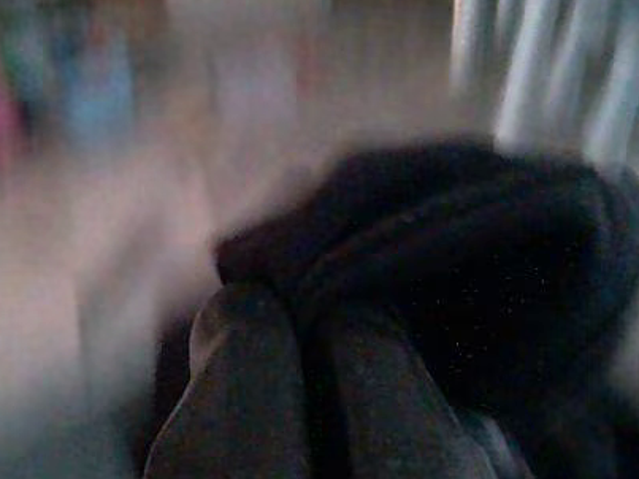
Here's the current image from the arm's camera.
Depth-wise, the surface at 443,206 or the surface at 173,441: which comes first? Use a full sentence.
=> In the depth comparison of the surface at 443,206 and the surface at 173,441, the closer one is the surface at 173,441.
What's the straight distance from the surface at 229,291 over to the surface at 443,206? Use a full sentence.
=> The straight-line distance between the surface at 229,291 and the surface at 443,206 is 3.0 centimetres.
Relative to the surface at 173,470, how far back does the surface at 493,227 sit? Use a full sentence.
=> The surface at 493,227 is farther from the camera than the surface at 173,470 by 2.7 centimetres.
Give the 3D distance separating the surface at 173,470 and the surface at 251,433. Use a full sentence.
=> In the real scene, the surface at 173,470 and the surface at 251,433 are separated by 0.8 centimetres, point to point.
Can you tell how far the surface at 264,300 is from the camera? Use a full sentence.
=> The surface at 264,300 lies at roughly 7.9 centimetres from the camera.
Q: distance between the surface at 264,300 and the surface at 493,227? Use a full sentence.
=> As the crow flies, the surface at 264,300 to the surface at 493,227 is 3.1 centimetres.
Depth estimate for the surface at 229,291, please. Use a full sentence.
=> Seen from the camera, the surface at 229,291 lies at a depth of 8.2 centimetres.
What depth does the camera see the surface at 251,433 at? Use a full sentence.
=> Looking through the camera, the surface at 251,433 is about 6.1 centimetres away.
